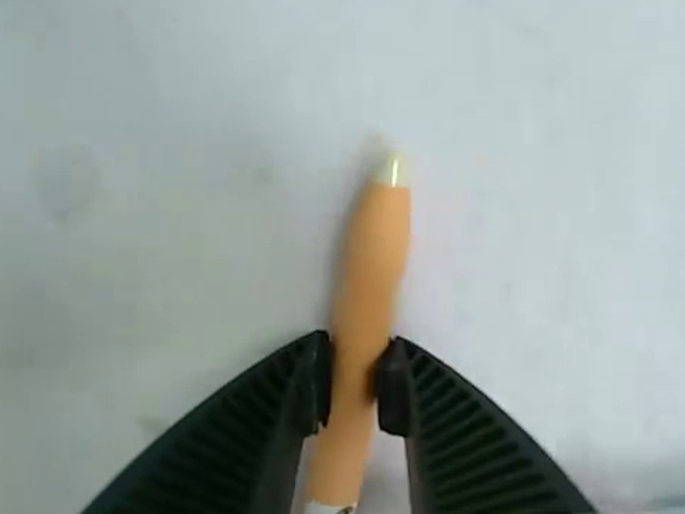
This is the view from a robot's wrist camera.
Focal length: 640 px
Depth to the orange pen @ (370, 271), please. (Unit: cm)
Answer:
Approx. 12 centimetres
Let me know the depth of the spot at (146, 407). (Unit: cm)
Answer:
Approx. 14 centimetres
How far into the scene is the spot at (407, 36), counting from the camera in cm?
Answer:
Approx. 12 centimetres
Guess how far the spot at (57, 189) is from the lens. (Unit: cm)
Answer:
Approx. 13 centimetres
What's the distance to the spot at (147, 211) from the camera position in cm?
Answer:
Approx. 13 centimetres
